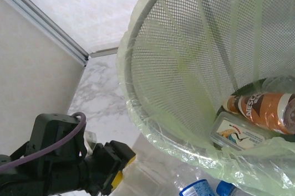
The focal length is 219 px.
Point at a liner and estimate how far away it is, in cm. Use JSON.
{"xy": [262, 160], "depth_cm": 12.7}
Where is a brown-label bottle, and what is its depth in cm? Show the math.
Position in the image: (267, 111)
Edges: (268, 129), (272, 92)
Span in pixels = sqrt((272 - 268)**2 + (129 - 92)**2) = 37 px
True span ~ 5.4 cm
Depth = focal length * true span / span in pixels = 219 * 5.4 / 37 = 32.0 cm
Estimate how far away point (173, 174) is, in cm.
46.3
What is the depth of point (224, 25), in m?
0.32
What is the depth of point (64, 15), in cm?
68.8
